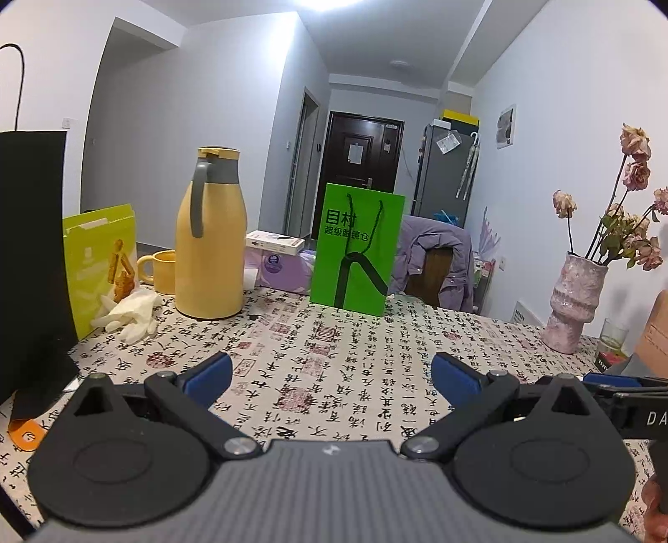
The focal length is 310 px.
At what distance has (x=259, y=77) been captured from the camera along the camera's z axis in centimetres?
256.4

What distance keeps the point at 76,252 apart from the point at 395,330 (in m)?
0.63

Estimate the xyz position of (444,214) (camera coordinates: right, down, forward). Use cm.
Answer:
(102.7, -57.6, 270.8)

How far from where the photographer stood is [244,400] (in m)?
0.38

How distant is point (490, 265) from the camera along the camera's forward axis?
6.938ft

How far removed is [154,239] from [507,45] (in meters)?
4.18

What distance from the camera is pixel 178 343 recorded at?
1.543 ft

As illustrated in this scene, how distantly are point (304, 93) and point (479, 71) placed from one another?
83.54 inches

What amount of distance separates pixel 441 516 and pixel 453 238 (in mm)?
1400

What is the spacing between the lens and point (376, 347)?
22.68 inches

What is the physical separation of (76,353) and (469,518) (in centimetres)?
54.3

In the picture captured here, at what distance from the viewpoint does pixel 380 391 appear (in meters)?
0.45

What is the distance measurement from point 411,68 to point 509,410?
4616 mm

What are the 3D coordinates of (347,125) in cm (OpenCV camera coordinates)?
(24.5, -252.6, 474.4)

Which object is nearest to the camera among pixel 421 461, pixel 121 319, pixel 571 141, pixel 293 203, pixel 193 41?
pixel 421 461

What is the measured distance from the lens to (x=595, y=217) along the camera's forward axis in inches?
38.00

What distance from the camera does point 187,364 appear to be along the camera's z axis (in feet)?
1.38

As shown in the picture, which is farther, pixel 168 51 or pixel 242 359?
pixel 168 51

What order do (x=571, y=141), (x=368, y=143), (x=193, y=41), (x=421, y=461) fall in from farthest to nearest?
(x=368, y=143), (x=193, y=41), (x=571, y=141), (x=421, y=461)

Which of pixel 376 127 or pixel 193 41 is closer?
pixel 193 41

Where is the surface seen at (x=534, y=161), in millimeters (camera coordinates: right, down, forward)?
(1286, -735, 1580)

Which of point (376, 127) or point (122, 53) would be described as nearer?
point (122, 53)

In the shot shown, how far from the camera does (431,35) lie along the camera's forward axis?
243.7 cm
